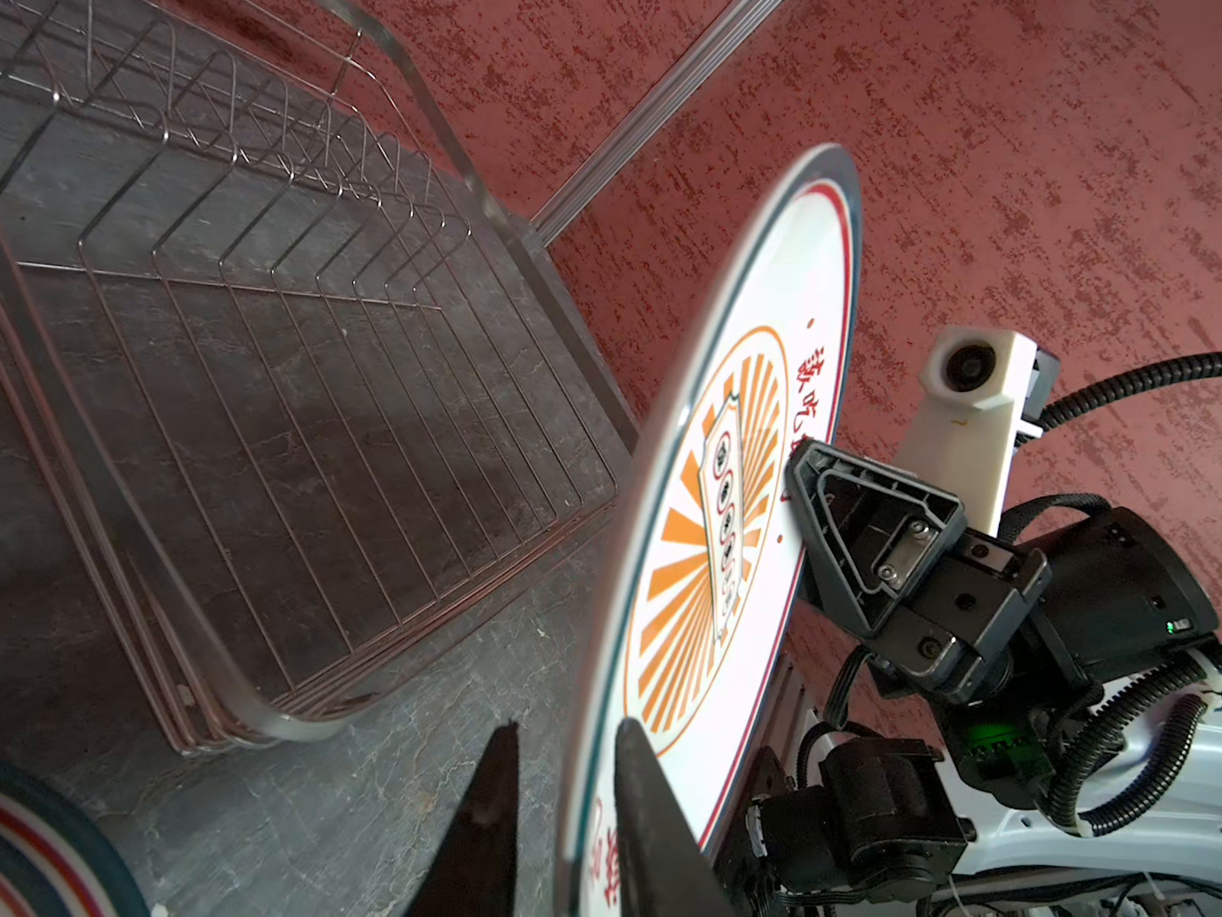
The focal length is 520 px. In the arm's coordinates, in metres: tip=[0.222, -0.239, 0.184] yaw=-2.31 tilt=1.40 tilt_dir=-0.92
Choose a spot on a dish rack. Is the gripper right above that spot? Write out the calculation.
Dish rack: at (306, 418)
Going straight down, the gripper lands at: (183, 914)
Offset right in the image ≈ -0.043 m (as if seen from straight overhead; perspective puts the point's pixel right of the landing spot)
Offset up in the image ≈ 0.211 m
Image right, in the arm's axes = (cos(yaw), sin(yaw)) = (cos(-2.31), sin(-2.31)) = (-0.674, -0.739)
Image up, in the arm's axes = (-sin(yaw), cos(yaw)) = (0.739, -0.674)
Move = offset right * image right + offset up * image up = -0.043 * (-0.674, -0.739) + 0.211 * (0.739, -0.674) = (0.185, -0.110) m
New position = tip + move = (0.222, -0.239) + (0.185, -0.110) = (0.407, -0.349) m
Length of the move = sqrt(0.185^2 + (-0.110)^2) = 0.215 m
Lined up (within 0.02 m)? 0.215 >= 0.02, so no
